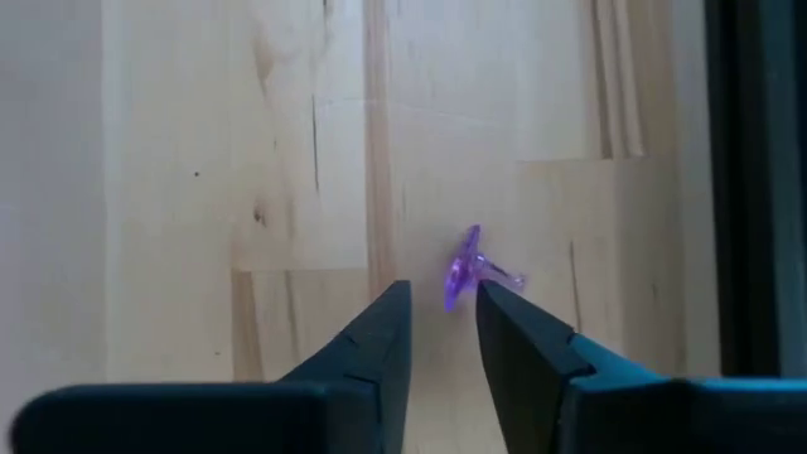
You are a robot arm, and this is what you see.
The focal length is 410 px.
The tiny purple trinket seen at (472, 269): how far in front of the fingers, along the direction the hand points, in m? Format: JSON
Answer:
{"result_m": 0.011}
